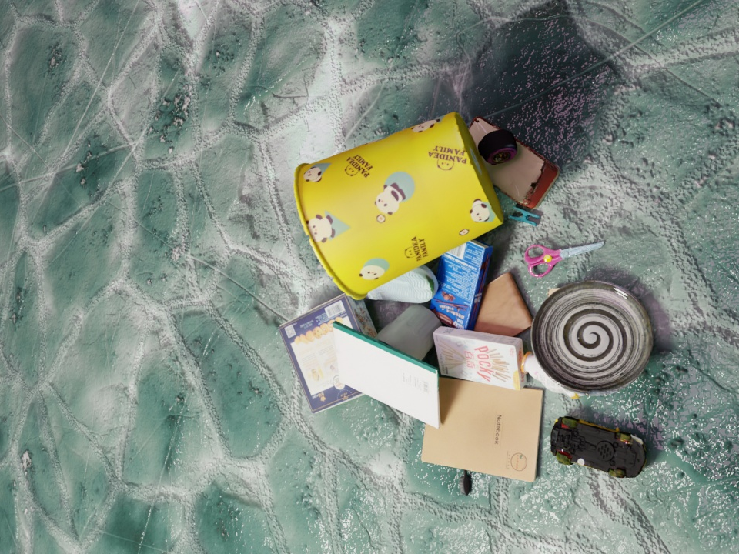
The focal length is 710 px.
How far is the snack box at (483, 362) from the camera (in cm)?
116.6
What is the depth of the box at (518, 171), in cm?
116.9
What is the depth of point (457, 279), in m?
1.171
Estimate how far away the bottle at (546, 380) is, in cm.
109.3
